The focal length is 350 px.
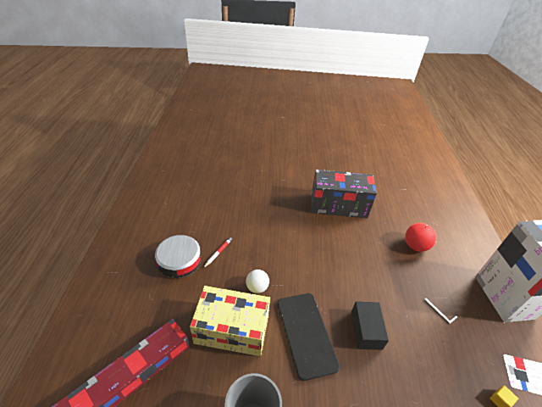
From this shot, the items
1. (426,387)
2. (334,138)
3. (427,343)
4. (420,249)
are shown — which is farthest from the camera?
(334,138)

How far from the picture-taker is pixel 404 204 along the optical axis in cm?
85.3

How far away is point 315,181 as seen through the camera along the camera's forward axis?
78.8 cm

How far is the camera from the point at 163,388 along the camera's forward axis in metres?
0.53

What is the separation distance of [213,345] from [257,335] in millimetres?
87

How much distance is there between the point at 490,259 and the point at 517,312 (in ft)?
0.33

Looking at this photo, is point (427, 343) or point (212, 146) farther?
point (212, 146)

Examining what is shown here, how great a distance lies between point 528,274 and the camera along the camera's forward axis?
0.58 meters

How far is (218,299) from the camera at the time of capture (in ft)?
1.87

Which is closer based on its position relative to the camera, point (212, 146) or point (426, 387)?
point (426, 387)

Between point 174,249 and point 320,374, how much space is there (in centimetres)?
34.3

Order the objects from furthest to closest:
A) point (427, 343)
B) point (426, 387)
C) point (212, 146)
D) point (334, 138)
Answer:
point (334, 138)
point (212, 146)
point (427, 343)
point (426, 387)

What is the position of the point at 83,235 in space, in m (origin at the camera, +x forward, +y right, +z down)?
(1.758, -0.950, 0.161)

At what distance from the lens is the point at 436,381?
1.819 feet

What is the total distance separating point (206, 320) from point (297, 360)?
161 mm

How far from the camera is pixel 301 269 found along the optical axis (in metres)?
0.70

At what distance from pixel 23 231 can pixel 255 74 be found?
1.42m

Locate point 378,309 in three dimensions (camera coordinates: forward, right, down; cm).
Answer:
(60.2, 18.7, 18.3)

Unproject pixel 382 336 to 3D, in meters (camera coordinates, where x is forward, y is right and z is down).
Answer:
(0.567, 0.182, 0.216)

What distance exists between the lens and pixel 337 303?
0.65 meters

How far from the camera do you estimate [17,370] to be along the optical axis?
1.28 metres

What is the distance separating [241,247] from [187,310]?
0.17 metres

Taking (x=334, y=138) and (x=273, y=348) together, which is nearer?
(x=273, y=348)
